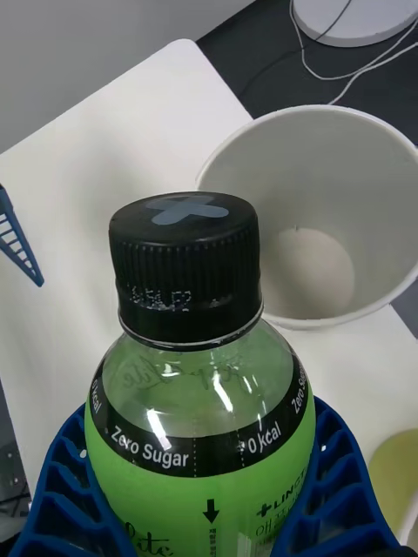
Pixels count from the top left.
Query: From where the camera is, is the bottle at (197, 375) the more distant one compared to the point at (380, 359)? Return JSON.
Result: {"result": false}
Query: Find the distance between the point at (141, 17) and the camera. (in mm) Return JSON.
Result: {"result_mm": 1454}
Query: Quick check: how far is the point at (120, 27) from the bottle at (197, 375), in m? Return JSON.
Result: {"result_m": 1.786}
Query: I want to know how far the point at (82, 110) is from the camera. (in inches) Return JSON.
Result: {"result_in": 28.5}
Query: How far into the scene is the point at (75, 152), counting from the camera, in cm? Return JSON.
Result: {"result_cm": 69.3}
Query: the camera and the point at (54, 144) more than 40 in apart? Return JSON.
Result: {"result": false}
